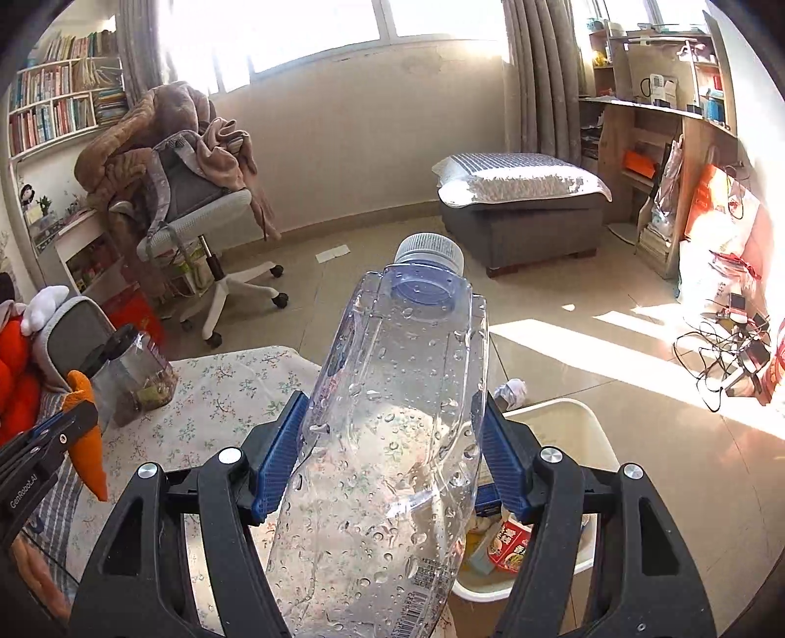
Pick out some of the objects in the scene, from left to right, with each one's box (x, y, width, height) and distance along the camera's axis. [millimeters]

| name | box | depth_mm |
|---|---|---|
| clear plastic jar | [105, 324, 73, 89] | 447 |
| gray office chair | [136, 140, 152, 208] | 857 |
| white patterned pillow | [432, 153, 180, 55] | 911 |
| dark gray ottoman | [440, 193, 166, 84] | 974 |
| white trash bin | [452, 398, 167, 205] | 348 |
| red food packet | [487, 520, 44, 54] | 311 |

